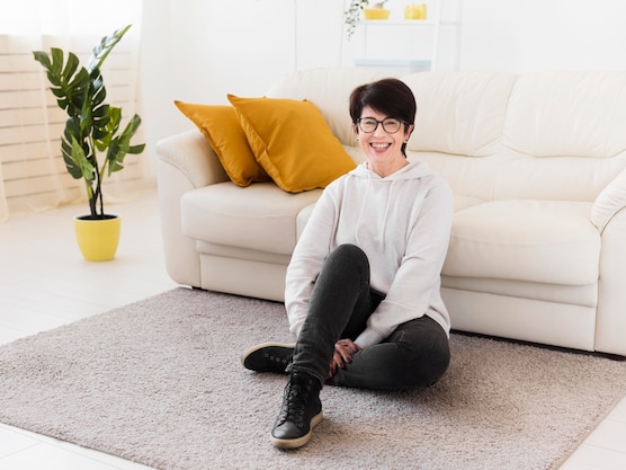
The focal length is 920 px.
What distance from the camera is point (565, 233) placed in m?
2.74

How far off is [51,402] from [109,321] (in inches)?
29.0

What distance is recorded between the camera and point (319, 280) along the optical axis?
2.39 m

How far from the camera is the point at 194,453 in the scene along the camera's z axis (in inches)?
85.3

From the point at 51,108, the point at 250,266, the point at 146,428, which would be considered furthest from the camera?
the point at 51,108

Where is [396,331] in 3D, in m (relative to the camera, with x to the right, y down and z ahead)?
(0.22, 0.26, 2.47)

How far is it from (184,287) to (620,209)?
5.64 feet

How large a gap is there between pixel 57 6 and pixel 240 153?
2.36m

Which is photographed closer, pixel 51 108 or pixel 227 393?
pixel 227 393

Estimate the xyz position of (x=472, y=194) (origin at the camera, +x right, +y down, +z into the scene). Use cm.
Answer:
(60, -15, 347)

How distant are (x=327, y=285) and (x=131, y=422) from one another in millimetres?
613

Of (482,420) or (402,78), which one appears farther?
(402,78)

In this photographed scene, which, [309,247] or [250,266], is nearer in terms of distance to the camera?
[309,247]

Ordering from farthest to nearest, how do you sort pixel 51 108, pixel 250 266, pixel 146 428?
pixel 51 108
pixel 250 266
pixel 146 428

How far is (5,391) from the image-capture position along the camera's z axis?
8.42 ft

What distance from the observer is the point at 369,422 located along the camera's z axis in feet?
7.74

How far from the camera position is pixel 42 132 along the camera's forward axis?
529 centimetres

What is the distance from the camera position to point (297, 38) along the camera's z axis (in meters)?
5.85

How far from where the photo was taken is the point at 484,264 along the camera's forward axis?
2841 millimetres

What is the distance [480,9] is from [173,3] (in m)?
2.16

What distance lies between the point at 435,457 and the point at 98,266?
2274 mm

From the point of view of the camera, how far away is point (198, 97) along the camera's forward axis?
630 centimetres

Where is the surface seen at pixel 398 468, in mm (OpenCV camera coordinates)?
(193, 531, 2095)
